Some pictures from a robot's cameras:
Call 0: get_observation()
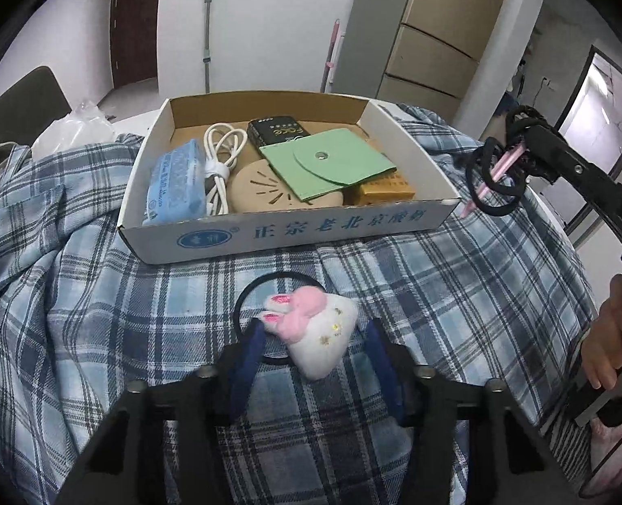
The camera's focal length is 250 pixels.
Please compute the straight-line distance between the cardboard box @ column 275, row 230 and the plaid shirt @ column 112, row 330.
110 millimeters.
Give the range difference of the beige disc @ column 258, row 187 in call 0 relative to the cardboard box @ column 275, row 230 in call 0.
25 millimeters.
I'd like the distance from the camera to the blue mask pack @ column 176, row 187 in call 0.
128 millimeters.
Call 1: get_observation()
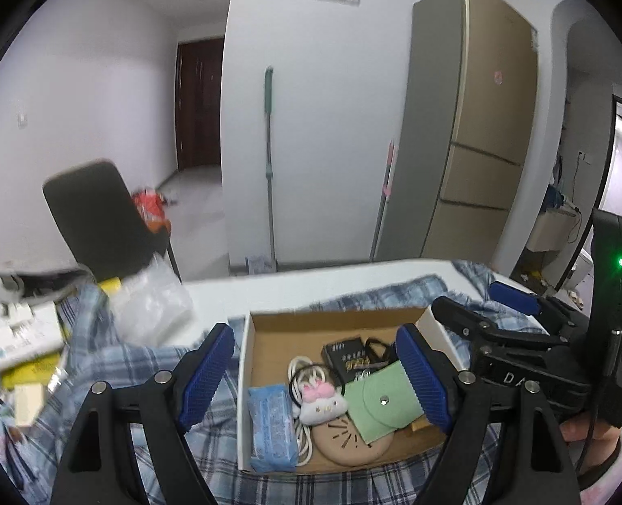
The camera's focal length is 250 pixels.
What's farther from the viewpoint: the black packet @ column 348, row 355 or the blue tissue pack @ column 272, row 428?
The black packet.
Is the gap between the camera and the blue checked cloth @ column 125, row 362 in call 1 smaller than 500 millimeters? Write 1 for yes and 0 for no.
1
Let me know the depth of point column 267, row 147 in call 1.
1126 millimeters.
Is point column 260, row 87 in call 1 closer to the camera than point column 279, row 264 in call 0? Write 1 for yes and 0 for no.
0
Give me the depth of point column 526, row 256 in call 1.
1346 millimeters.
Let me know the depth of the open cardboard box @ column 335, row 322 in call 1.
302 millimeters.
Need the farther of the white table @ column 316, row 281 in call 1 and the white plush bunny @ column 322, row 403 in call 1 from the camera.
The white table.
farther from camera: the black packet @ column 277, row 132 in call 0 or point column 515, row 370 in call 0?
The black packet @ column 277, row 132 in call 0.
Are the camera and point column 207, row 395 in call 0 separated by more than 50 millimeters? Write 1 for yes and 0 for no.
1
